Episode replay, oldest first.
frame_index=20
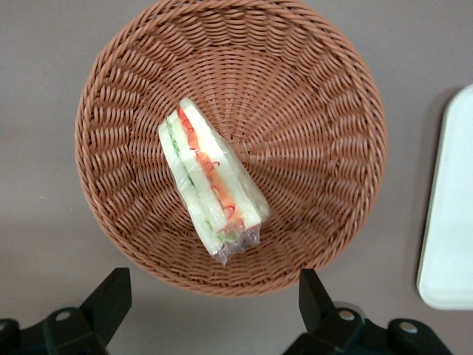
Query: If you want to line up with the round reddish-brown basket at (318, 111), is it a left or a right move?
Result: I'd say right.
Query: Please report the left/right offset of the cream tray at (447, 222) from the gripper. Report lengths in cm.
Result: Just about 26.2 centimetres to the right.
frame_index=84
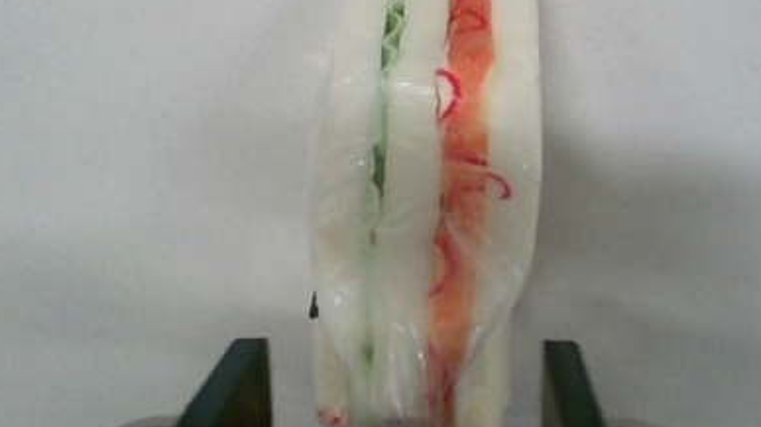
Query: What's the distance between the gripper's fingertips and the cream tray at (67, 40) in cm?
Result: Approximately 15.0 centimetres.
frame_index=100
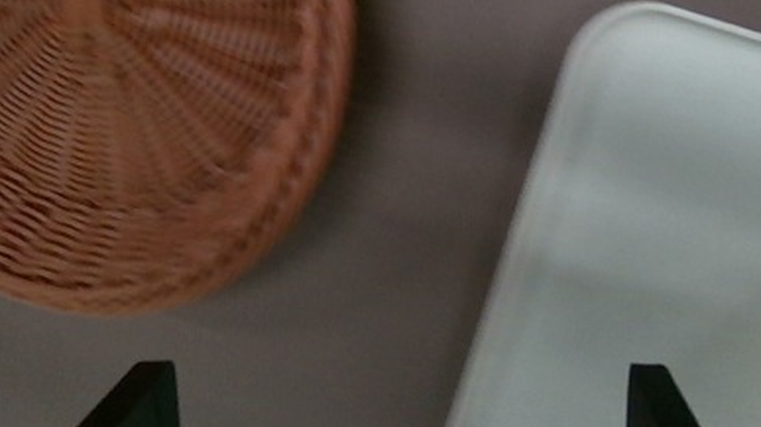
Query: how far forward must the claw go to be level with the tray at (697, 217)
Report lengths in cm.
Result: 18.3 centimetres or so.
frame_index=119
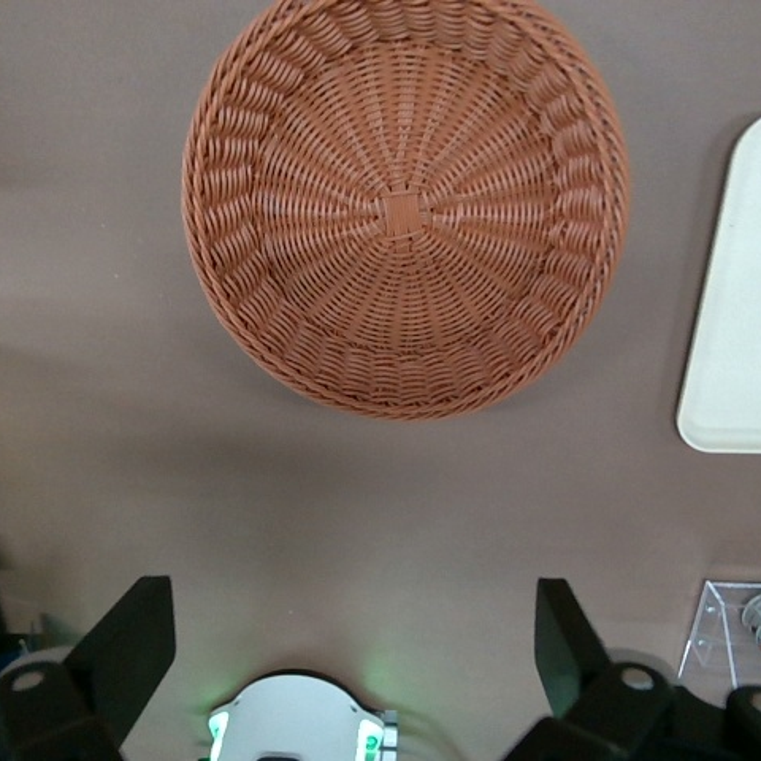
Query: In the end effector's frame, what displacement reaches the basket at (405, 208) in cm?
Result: Go 1.4 centimetres to the right, 13.3 centimetres up and 30.4 centimetres forward.
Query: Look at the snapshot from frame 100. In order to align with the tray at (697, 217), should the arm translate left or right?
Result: Right, as far as I can tell.
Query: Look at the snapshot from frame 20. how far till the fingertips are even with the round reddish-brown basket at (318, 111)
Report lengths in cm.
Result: Looks like 15.3 centimetres.
